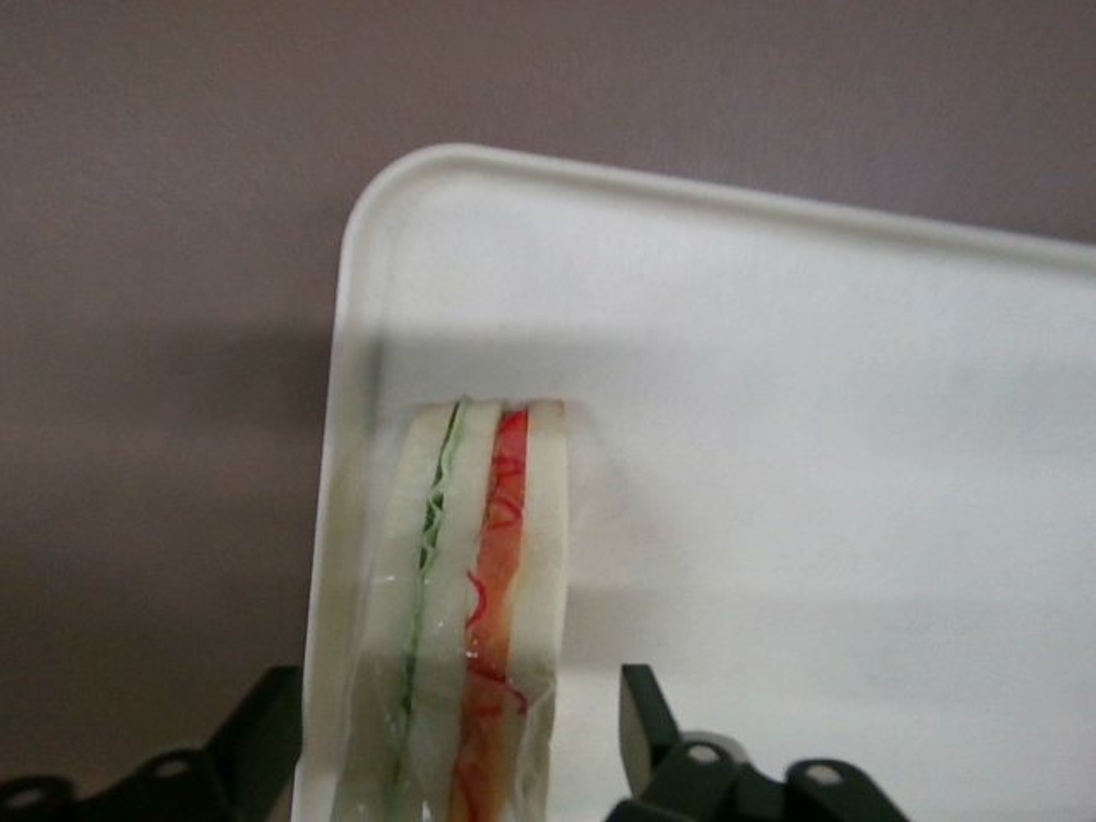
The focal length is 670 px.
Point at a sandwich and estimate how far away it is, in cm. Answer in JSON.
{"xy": [466, 583], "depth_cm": 16.7}
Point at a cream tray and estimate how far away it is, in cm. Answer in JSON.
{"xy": [822, 428], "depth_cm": 20.6}
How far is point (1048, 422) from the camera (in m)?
0.203
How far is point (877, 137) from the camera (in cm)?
19.1
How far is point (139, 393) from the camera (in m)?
0.217
